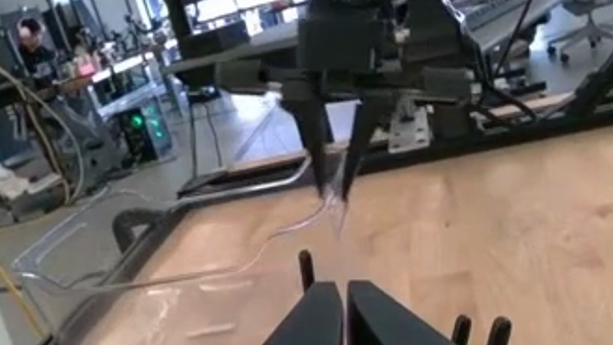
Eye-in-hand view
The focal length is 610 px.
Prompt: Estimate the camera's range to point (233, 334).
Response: It's roughly 48.3 centimeters from the lens.

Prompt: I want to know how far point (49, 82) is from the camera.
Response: 432.8 centimeters or so.

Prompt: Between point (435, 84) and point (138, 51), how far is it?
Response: 454.5 centimeters

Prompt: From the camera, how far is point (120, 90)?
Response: Somewhere near 460.0 centimeters.

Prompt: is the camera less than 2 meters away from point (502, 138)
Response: yes

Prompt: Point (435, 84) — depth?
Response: Its depth is about 41.5 centimeters.

